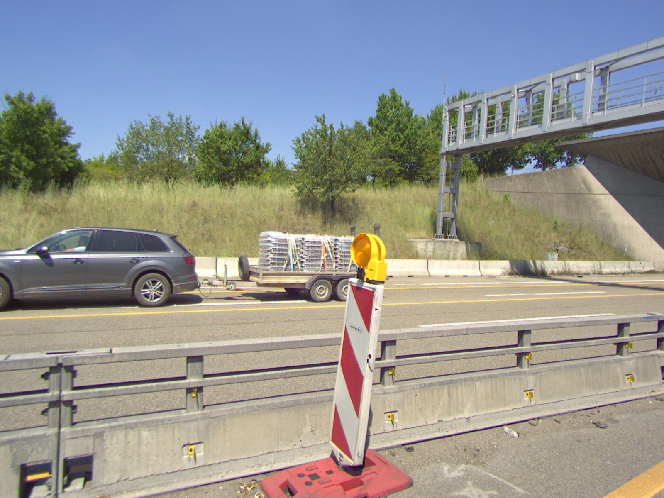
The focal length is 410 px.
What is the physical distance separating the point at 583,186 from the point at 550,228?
612 cm

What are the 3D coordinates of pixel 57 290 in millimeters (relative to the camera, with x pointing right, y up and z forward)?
(-5660, -826, 8181)

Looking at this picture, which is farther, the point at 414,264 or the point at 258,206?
the point at 258,206

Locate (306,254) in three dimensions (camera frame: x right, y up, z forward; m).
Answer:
(-0.72, -0.15, 11.26)

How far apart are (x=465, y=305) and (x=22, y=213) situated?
1832cm

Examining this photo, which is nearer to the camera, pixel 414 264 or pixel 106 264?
pixel 106 264

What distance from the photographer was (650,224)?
109 feet

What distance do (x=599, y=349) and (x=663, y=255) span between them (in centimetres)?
3372

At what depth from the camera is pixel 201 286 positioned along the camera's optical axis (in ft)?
30.9

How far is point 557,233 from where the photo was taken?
32.0 m

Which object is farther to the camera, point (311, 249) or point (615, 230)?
point (615, 230)

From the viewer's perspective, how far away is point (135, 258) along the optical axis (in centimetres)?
881

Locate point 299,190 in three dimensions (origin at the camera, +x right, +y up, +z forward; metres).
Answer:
(-1.97, 3.41, 24.88)

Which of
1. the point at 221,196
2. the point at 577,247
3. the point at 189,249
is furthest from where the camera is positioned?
the point at 577,247

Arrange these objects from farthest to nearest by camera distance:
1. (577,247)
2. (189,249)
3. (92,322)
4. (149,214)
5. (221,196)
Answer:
(577,247) > (221,196) > (149,214) > (189,249) > (92,322)

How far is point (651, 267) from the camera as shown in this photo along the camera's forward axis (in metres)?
30.9

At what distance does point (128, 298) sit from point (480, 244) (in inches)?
887

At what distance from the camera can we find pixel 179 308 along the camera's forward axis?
8337mm

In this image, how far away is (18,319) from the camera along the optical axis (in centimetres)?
662

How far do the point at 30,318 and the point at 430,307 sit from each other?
8208 millimetres

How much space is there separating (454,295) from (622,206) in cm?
2974

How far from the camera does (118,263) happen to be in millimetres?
8617

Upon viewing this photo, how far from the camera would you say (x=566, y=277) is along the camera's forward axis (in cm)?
2200
